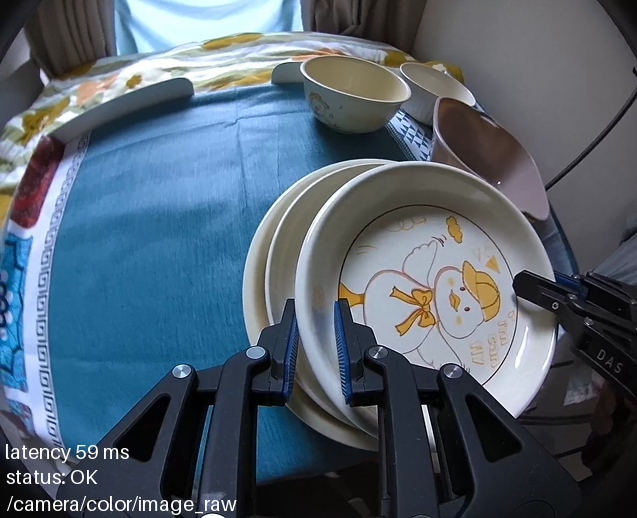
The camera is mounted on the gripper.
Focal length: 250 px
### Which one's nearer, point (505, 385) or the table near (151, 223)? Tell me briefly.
Point (505, 385) is closest.

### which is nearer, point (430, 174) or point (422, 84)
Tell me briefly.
That's point (430, 174).

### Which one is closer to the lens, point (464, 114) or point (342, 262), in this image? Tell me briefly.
Point (342, 262), it seems.

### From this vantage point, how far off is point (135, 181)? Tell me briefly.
Estimated at 18.4 cm.

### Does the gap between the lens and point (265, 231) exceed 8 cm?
yes

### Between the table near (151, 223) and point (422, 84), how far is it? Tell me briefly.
roughly 38.3 cm

